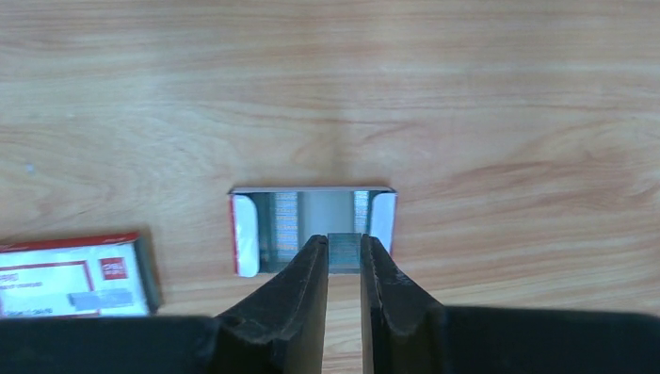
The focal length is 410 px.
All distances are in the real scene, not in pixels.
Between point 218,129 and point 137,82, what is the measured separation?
35mm

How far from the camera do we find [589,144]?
0.581ft

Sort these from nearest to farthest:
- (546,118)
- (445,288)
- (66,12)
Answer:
1. (66,12)
2. (546,118)
3. (445,288)

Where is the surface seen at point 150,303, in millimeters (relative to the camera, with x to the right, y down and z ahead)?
(-80, 52, 180)

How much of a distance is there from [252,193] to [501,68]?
0.12 metres

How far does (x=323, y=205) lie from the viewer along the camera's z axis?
17.5cm

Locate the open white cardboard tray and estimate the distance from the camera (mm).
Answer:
[245,235], 169 mm

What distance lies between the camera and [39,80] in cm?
15.8

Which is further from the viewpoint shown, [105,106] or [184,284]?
[184,284]

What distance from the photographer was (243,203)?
0.542 ft

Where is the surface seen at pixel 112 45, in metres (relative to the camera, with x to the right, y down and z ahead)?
(-0.082, -0.053, 0.156)

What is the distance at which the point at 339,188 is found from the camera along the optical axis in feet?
0.57

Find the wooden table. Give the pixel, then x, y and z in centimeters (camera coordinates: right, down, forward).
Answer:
[512, 89], at (7.7, -4.1, 16.8)

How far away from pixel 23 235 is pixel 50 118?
55mm

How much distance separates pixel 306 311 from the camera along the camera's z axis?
3.21 inches

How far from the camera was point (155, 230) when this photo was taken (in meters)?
0.18

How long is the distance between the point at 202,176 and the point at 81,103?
0.05 meters

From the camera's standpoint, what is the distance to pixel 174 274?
18.5 centimetres
